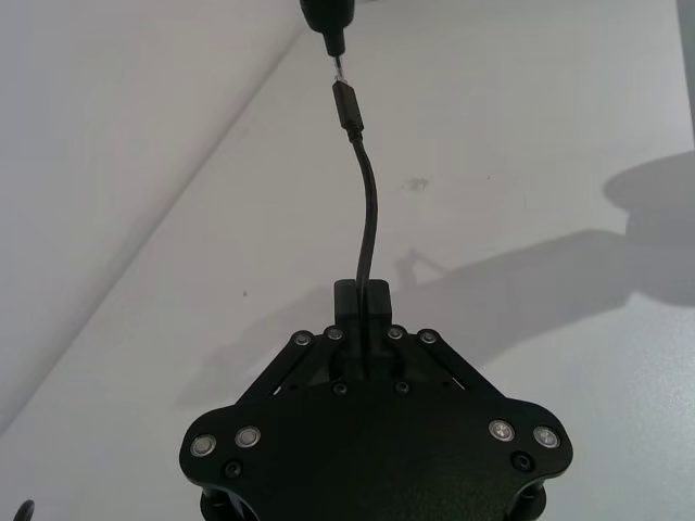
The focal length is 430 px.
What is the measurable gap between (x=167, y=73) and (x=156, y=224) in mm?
199

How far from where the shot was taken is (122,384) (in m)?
0.360

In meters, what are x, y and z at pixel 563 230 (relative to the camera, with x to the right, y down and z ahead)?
(0.161, -0.023, 0.317)

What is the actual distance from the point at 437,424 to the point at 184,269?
1.249 ft

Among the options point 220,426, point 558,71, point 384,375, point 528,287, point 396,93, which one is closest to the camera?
point 220,426

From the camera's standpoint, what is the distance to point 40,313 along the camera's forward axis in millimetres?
412

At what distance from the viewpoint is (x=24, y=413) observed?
1.255 feet

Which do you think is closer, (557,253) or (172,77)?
(557,253)

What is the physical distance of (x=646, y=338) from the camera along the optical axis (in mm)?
250

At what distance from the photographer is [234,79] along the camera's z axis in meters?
0.669

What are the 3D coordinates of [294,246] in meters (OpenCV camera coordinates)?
(-0.049, -0.014, 0.404)

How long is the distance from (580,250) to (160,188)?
0.487m

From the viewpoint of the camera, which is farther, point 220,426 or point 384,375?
point 384,375

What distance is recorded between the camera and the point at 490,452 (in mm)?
96

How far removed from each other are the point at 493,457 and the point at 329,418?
0.039 meters

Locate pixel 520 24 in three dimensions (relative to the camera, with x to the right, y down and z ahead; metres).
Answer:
(0.220, -0.300, 0.534)

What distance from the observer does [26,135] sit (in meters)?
0.408

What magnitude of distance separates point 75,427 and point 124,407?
48 millimetres

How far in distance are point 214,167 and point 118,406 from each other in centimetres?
32.2

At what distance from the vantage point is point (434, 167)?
410mm

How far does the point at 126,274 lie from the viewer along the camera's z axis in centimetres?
46.3

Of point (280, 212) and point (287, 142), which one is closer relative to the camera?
point (280, 212)

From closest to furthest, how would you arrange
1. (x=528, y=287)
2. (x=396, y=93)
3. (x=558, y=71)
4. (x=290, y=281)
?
1. (x=528, y=287)
2. (x=290, y=281)
3. (x=558, y=71)
4. (x=396, y=93)
